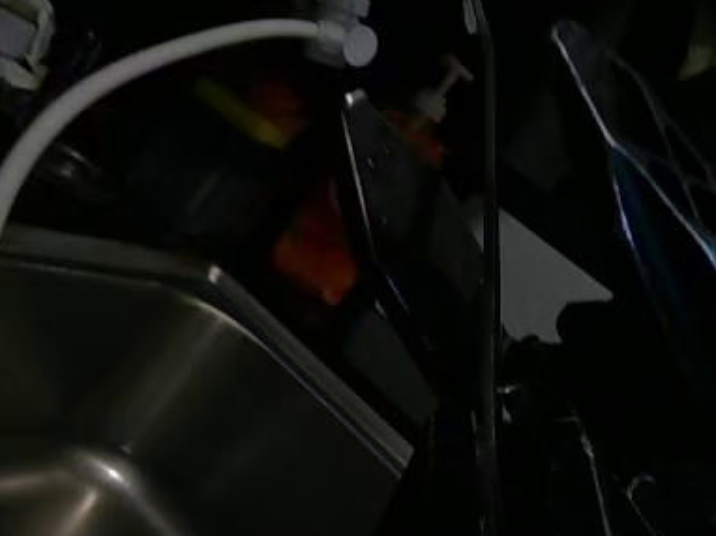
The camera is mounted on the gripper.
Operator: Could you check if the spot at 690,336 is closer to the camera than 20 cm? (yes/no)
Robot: Yes
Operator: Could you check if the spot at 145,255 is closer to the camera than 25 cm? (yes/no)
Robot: No
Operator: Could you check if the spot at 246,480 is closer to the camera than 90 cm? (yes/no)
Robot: Yes
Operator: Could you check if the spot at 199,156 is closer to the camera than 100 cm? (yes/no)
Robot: Yes
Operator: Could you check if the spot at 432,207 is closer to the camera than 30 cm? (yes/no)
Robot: Yes
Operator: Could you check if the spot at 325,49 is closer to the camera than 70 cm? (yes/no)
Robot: Yes
